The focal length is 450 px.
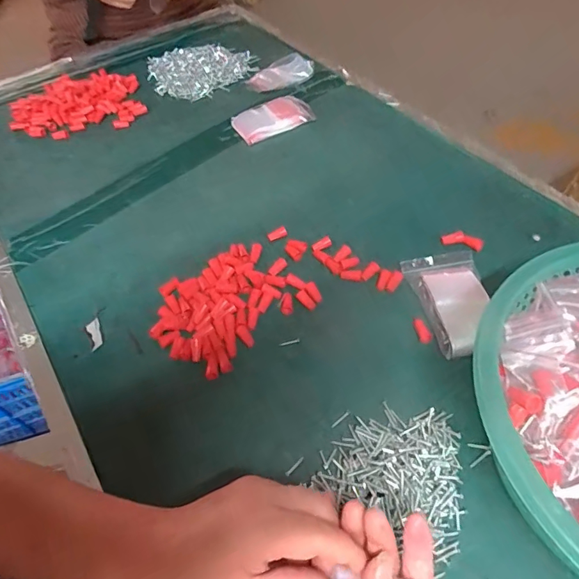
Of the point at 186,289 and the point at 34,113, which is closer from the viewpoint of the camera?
the point at 186,289

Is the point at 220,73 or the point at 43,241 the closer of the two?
the point at 43,241

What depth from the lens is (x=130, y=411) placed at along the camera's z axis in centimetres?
39.9

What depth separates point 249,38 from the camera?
34.60 inches

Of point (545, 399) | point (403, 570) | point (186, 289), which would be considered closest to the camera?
point (403, 570)

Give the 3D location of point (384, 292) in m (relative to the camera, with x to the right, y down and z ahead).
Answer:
(0.098, 0.003, 0.462)

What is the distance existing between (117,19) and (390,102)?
0.619 m

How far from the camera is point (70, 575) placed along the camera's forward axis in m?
0.270

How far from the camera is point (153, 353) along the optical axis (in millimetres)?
434

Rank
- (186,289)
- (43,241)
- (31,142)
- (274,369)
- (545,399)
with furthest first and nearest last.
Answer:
1. (31,142)
2. (43,241)
3. (186,289)
4. (274,369)
5. (545,399)

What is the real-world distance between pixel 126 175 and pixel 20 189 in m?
0.148

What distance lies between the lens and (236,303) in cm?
46.0

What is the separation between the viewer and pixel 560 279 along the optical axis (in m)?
0.359

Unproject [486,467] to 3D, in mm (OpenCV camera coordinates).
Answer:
(155, 140, 355)

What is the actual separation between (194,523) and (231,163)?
477 millimetres

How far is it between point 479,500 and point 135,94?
748 mm

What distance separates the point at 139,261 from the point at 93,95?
0.383 m

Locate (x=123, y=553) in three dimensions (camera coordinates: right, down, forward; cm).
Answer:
(-10.0, 15.9, 26.6)

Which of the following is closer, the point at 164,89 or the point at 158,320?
the point at 158,320

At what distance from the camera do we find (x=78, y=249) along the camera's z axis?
531 mm

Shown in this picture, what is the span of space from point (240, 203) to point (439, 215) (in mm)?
256

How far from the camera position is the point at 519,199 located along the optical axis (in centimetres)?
55.7

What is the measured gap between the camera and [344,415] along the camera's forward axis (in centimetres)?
38.4
